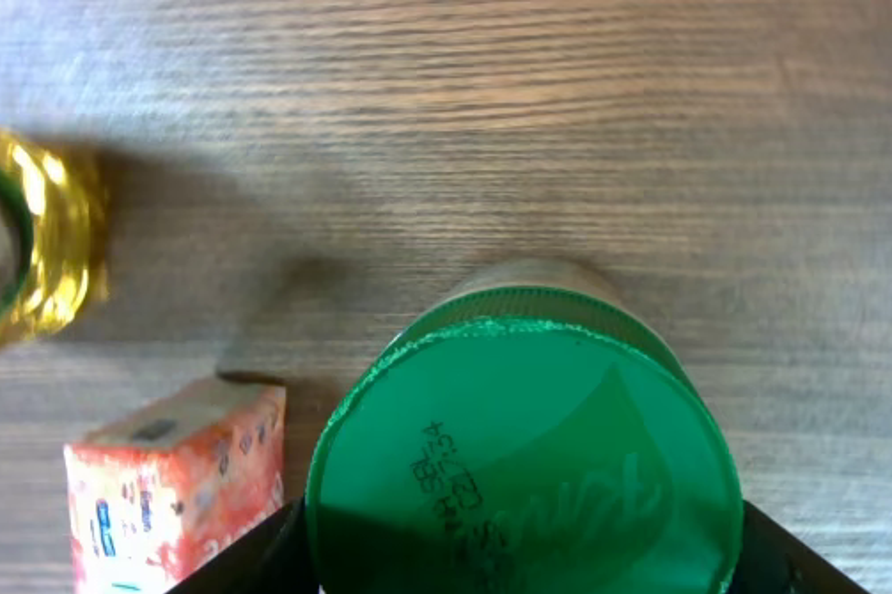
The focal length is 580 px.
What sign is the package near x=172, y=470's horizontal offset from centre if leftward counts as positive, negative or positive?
Positive

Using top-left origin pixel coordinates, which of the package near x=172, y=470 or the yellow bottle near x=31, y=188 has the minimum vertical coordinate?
The yellow bottle

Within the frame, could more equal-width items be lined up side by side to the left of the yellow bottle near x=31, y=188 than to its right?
No

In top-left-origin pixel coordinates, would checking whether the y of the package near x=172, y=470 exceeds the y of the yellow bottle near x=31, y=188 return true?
Yes

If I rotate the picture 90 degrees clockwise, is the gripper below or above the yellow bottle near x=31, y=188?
Below

